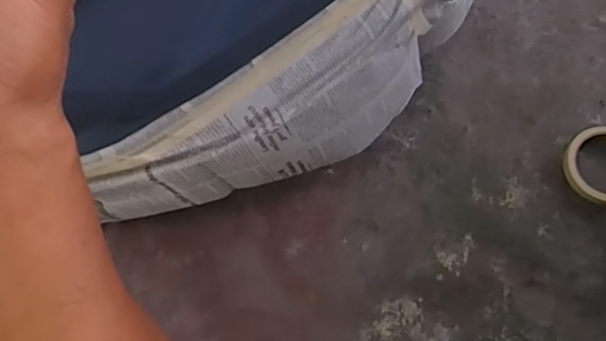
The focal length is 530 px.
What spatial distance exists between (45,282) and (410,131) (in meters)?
0.510

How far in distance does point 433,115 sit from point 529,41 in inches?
6.89

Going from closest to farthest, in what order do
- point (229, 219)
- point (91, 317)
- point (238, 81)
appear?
point (91, 317)
point (238, 81)
point (229, 219)

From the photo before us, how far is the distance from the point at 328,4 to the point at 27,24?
0.343 metres

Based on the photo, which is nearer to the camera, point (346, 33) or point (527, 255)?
point (346, 33)

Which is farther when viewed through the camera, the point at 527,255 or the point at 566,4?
the point at 566,4

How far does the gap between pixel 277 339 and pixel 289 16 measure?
0.367m

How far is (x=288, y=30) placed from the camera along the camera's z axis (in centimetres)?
50.3

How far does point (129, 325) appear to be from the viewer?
0.253m

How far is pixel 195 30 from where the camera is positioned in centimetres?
46.0

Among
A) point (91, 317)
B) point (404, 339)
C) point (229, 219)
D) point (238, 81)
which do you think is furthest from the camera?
point (229, 219)

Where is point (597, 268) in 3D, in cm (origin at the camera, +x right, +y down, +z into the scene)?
(34.6, 11.6, 59.7)

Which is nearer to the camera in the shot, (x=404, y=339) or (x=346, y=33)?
(x=346, y=33)

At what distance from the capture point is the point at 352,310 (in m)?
0.624

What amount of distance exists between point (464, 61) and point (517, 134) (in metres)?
0.123

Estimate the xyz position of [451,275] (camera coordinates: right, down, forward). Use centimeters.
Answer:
(17.5, 12.4, 61.4)

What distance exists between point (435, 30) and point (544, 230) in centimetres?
27.5

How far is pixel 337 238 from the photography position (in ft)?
2.128

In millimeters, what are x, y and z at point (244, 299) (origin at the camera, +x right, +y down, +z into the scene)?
(-69, 153, 644)

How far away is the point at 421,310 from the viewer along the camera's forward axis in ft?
2.010

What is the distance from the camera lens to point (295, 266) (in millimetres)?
646

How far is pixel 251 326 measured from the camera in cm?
63.2

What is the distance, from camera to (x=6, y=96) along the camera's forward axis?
21.3 centimetres
